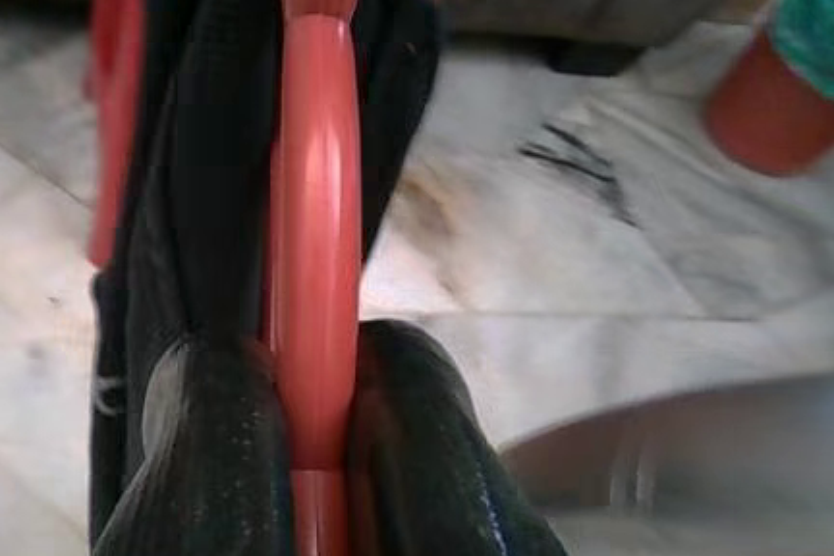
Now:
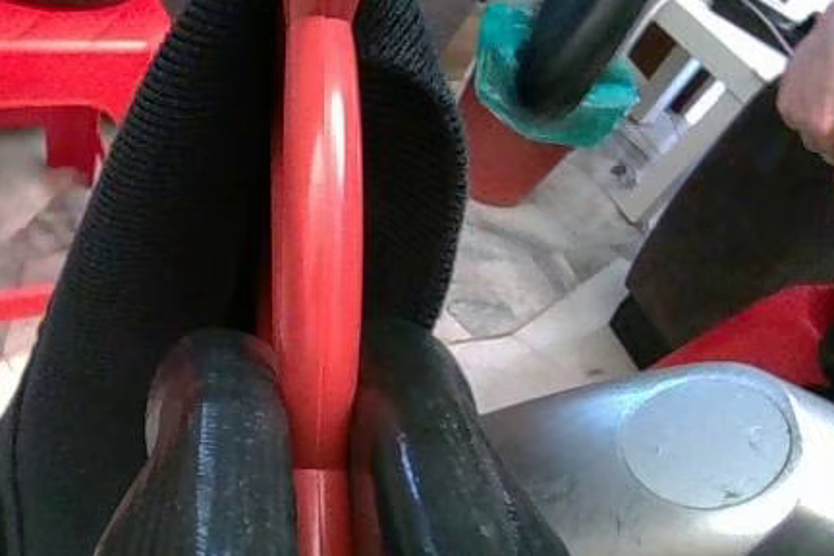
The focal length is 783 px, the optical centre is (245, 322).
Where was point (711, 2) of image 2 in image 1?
out of view
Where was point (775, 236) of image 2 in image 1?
out of view
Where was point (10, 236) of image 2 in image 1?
hidden
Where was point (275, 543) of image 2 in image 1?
on the gripper
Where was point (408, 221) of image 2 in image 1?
moved
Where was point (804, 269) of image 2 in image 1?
out of view
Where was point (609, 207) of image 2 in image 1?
out of view
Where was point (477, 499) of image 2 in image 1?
on the gripper
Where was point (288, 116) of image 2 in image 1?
on the gripper
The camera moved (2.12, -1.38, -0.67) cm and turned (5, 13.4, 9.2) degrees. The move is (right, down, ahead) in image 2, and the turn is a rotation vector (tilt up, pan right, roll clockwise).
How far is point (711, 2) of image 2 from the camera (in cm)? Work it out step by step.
Match in image 1: out of view, so can't triangulate
Depth by eye ≈ 133.2 cm
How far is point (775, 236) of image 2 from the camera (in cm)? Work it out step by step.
Match in image 1: out of view, so can't triangulate
Depth by eye ≈ 96.6 cm
